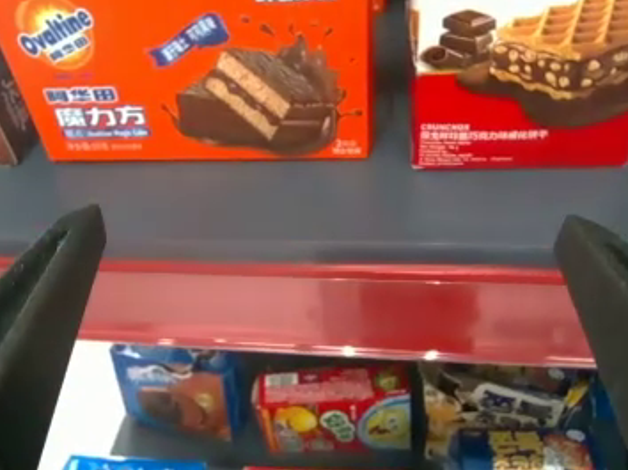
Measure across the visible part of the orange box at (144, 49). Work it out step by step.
True size ≈ 17.4 cm
Edges: (2, 49), (369, 49)
Size in the image = 369 - 2 = 367 px
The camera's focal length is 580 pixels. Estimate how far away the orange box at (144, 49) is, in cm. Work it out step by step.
Depth = focal length × true size / size in the image = 580 × 17.4 / 367 = 27.5 cm
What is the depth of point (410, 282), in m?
0.236
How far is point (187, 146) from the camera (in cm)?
29.4
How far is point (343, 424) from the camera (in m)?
0.587
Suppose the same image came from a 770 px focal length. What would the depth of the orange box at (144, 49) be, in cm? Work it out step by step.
Depth = focal length × true size / size in the image = 770 × 17.4 / 367 = 36.5 cm
